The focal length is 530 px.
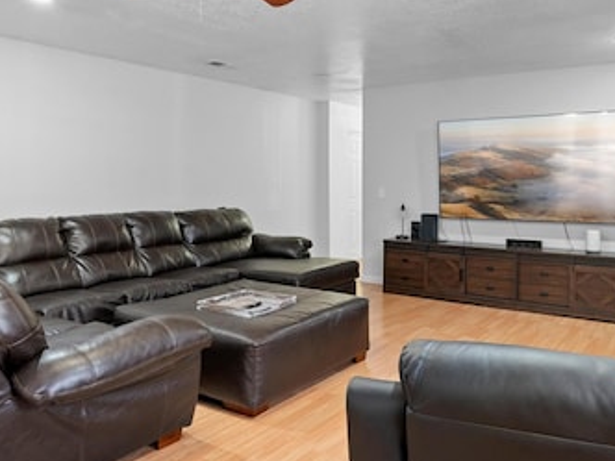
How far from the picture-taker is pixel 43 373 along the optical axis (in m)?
2.04

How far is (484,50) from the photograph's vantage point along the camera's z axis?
452 cm

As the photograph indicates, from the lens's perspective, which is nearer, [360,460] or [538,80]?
[360,460]

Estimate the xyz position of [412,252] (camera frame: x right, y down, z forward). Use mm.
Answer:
(1202, 237, 5927)

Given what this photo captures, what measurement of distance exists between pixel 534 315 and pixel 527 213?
1086mm

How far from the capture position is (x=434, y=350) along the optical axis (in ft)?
3.60

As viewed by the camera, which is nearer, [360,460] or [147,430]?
[360,460]

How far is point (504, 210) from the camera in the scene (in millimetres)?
5592

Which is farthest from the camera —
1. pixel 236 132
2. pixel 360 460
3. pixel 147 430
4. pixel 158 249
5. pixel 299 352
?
pixel 236 132

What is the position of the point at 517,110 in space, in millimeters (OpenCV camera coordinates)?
(2279, -1304, 5455)

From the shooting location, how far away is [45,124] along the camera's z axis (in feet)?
15.3

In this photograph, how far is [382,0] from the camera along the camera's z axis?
323 cm

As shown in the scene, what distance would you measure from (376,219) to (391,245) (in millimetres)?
690

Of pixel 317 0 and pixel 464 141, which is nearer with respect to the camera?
pixel 317 0

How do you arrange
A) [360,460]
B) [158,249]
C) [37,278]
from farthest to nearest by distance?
[158,249] > [37,278] > [360,460]

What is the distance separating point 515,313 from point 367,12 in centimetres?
327

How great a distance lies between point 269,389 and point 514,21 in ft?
9.87

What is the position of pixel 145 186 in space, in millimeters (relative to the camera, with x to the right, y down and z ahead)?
(-1630, -471, 5471)

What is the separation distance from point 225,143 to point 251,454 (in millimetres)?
4285

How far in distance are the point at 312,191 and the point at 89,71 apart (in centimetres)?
363

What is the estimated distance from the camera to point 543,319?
16.1 ft

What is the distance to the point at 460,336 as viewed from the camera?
4457 millimetres

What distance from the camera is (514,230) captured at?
563cm
